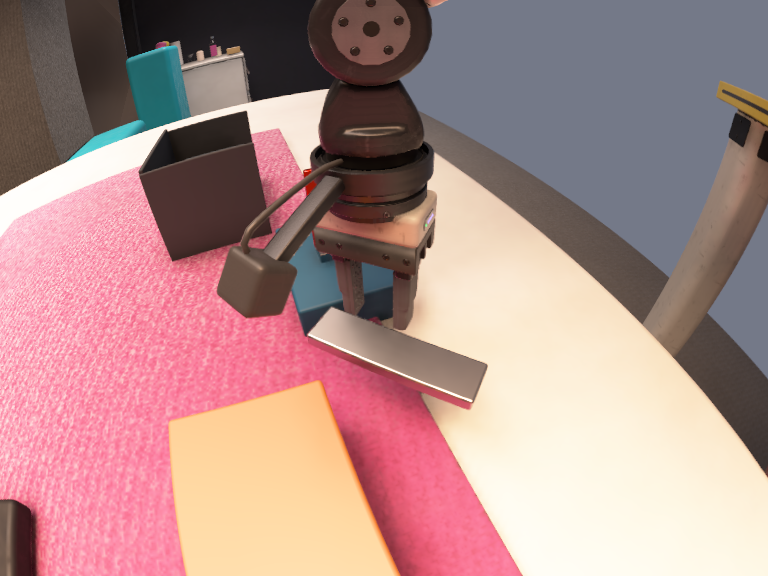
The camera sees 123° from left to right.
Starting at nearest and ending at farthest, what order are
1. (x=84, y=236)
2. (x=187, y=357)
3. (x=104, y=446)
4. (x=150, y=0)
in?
(x=104, y=446)
(x=187, y=357)
(x=84, y=236)
(x=150, y=0)

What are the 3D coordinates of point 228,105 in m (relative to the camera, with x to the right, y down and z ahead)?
(-1.434, -1.683, 2.800)

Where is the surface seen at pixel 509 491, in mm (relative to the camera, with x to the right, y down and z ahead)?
(87, 141, 210)

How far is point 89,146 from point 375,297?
170.8cm

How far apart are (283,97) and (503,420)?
1265 millimetres

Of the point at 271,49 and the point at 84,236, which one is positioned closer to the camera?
the point at 84,236

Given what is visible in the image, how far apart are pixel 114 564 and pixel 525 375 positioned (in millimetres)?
359

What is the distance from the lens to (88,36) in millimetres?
2133

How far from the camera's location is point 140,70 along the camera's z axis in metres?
1.777

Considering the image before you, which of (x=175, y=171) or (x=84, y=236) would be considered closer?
(x=175, y=171)

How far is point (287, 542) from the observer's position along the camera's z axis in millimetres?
132

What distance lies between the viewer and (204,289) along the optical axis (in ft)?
1.176

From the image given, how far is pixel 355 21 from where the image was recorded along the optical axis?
0.121 m

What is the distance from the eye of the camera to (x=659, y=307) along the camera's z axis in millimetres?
548

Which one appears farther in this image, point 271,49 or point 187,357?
point 271,49

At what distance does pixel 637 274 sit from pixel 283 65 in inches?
166.17

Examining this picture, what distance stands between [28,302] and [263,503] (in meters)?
0.515

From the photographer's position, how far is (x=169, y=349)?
0.296 meters

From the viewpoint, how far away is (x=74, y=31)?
2.008 metres

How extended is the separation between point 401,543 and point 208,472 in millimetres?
122

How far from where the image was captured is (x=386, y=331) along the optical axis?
0.727 feet

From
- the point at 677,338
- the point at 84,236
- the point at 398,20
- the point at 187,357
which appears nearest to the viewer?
the point at 398,20

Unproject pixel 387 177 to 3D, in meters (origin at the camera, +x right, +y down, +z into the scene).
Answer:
(0.002, -0.053, 0.167)
